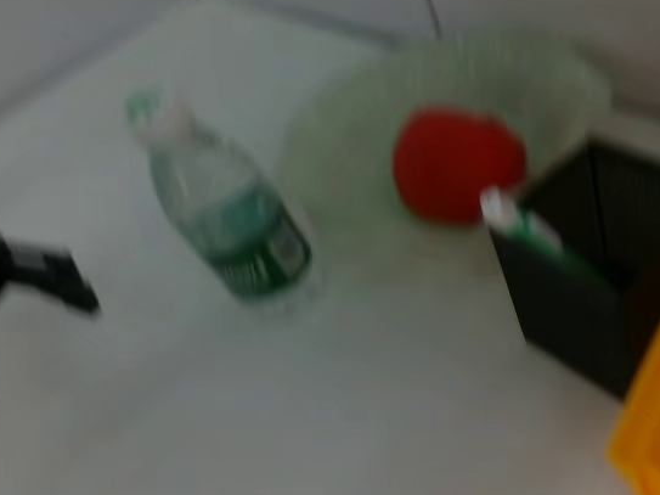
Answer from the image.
The surface at (215, 28) lies at a distance from the surface at (541, 404) of about 639 millimeters.
The surface at (545, 56) sits 536 millimeters from the camera.
The camera is separated from the surface at (215, 28) by 876 millimeters.
The surface at (541, 404) has a depth from the camera of 399 millimeters.
Taking depth into account, the surface at (317, 249) and the surface at (203, 397) are 133 millimeters apart.
From the viewpoint of this photo, the surface at (203, 397) is 488 millimeters away.
